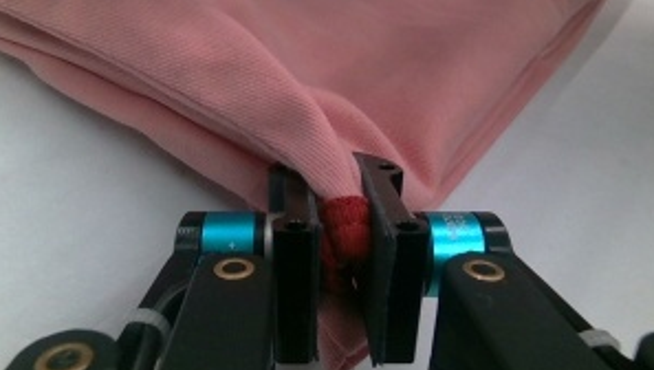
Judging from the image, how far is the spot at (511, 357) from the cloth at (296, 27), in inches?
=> 5.5 inches
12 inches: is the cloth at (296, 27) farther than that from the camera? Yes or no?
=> no
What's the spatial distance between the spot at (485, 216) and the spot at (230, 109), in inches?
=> 2.1 inches
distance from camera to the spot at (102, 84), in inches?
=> 4.2 inches
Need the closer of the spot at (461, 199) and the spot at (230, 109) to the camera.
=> the spot at (230, 109)
